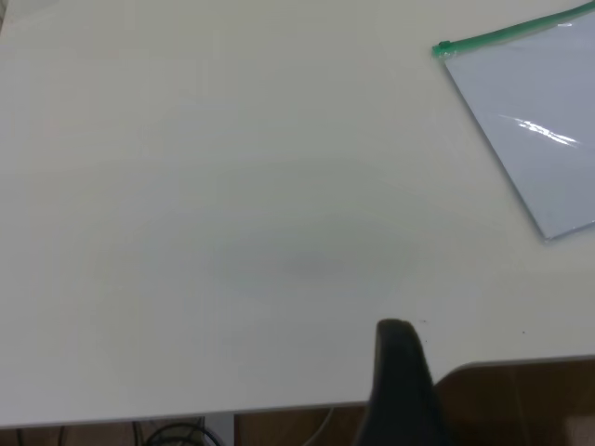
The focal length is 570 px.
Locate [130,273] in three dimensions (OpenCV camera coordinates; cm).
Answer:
(-15.1, 3.8, 49.7)

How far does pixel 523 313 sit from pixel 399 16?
1.112ft

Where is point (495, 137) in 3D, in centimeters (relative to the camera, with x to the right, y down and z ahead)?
(18.2, -8.8, 54.5)

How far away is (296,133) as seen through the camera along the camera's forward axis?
0.555 metres

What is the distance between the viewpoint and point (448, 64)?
0.582m

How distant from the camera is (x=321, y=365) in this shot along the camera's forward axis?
1.506 ft

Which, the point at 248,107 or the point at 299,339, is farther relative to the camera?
the point at 248,107

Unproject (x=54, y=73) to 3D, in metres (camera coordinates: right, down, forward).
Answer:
(-0.257, -0.161, 0.594)

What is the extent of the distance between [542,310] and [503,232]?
0.243ft

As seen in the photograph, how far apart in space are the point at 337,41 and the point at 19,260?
0.376 meters

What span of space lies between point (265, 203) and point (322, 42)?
0.651 feet

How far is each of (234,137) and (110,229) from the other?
0.145 m

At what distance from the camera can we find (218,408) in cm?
44.7

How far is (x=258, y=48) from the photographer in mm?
600

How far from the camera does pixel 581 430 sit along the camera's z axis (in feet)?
3.979

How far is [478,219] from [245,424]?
888mm

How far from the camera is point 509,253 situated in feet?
1.626

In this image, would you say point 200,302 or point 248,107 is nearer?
point 200,302

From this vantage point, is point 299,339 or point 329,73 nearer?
point 299,339

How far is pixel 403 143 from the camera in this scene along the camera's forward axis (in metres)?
0.546

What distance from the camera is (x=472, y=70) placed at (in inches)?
22.79
